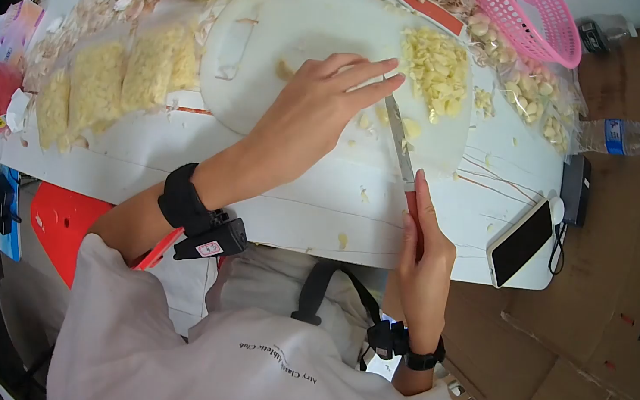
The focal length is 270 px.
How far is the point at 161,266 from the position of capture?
963mm

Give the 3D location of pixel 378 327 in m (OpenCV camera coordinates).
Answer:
(0.070, 0.151, 0.284)

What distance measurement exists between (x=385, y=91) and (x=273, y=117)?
95mm

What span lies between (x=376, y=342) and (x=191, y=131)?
319mm

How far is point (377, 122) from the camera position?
26.8cm

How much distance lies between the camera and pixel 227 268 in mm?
397

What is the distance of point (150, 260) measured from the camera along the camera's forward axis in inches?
7.96

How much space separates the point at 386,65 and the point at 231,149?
0.153 m

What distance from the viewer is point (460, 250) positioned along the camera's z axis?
311 millimetres

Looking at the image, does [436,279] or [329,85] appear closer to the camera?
[329,85]

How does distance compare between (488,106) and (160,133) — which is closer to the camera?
(160,133)

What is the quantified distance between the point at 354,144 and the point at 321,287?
0.196m

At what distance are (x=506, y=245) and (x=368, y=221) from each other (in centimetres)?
22.5

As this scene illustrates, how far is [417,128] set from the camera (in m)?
0.275

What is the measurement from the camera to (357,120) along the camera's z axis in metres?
0.262

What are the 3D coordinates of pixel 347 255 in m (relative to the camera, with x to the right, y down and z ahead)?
(0.030, 0.060, 0.283)

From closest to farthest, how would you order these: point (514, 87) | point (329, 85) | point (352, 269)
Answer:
point (329, 85)
point (514, 87)
point (352, 269)

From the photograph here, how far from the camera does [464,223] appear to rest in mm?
306

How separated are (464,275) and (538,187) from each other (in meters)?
0.203

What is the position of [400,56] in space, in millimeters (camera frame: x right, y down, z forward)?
(94, -169, 267)

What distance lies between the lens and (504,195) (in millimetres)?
314

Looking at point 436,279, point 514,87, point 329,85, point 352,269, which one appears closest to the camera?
point 329,85
